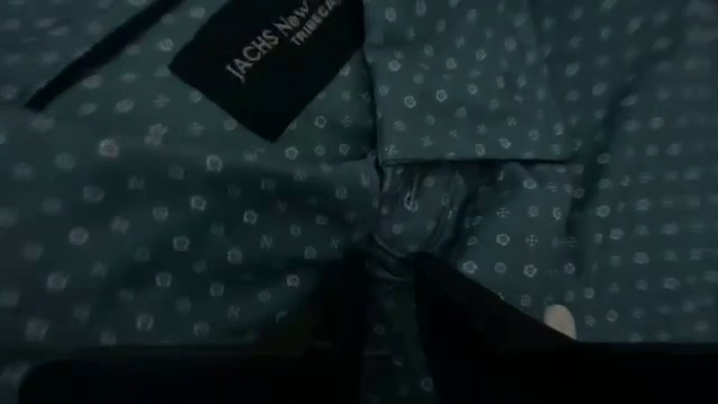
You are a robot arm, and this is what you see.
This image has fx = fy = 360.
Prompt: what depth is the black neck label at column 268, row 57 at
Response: 10.0 centimeters

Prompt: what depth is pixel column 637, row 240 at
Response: 11.1 centimeters

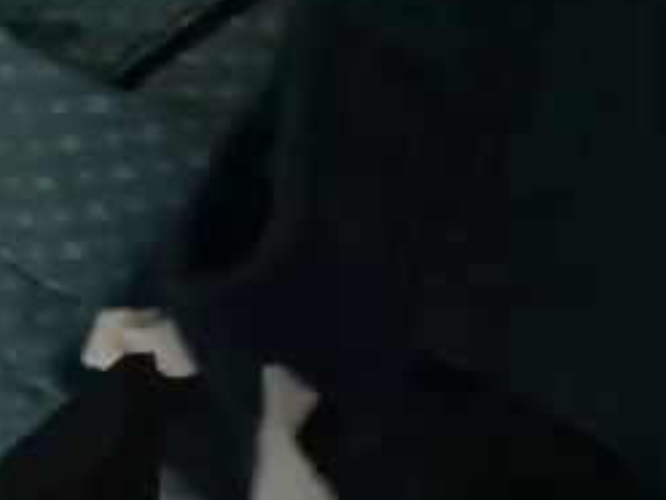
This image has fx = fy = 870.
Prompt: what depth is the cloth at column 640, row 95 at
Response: 19.5 centimeters

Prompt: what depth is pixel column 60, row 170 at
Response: 17.3 centimeters

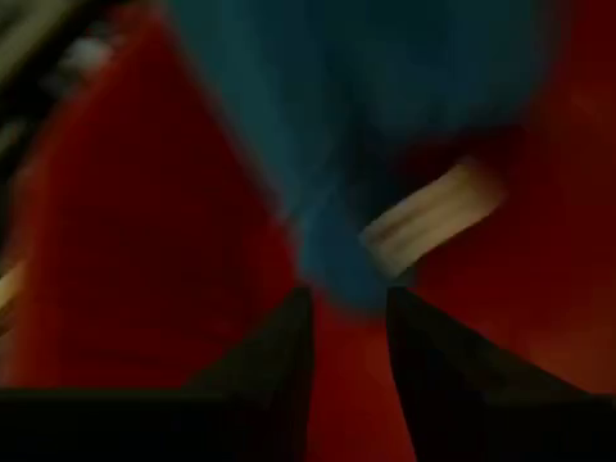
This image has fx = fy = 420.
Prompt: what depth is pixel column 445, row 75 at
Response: 20.8 centimeters

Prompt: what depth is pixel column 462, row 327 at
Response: 8.0 centimeters

